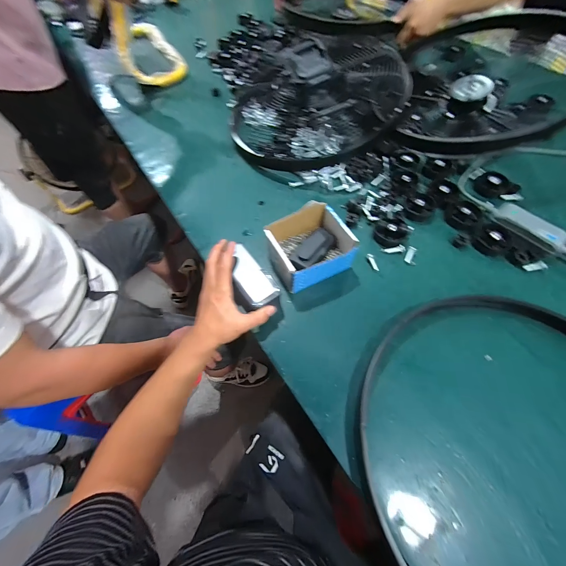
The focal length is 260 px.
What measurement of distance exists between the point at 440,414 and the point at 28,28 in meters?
1.311

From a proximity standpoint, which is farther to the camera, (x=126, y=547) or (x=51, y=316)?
(x=51, y=316)

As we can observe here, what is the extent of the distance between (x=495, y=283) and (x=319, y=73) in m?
0.556

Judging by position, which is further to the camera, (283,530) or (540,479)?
(283,530)

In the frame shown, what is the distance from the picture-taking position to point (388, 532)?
289 mm

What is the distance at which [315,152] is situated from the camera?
64.6 cm

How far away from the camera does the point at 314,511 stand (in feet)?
1.381

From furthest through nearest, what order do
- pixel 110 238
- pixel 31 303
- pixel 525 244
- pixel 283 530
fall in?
pixel 110 238
pixel 525 244
pixel 31 303
pixel 283 530

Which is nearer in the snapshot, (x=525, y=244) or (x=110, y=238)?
(x=525, y=244)

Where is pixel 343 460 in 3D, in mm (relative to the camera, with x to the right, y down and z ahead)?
(82, 237, 349)

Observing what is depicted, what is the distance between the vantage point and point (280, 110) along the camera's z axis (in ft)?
2.350

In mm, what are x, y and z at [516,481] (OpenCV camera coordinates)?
(299, 254, 334)

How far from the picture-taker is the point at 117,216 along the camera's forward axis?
44.49 inches

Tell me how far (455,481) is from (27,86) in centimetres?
130.8

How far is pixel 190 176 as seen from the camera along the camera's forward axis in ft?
1.977

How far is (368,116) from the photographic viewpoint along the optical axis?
2.133 ft

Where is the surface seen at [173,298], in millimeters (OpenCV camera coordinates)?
(-506, 72, 1197)

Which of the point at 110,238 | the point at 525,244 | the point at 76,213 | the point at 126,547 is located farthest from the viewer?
the point at 76,213

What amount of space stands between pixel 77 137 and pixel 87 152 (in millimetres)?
60

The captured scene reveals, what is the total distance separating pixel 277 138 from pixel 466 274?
542 mm

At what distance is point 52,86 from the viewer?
78.0 cm

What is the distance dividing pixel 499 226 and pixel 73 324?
2.833 ft

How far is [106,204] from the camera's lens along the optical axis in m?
1.104
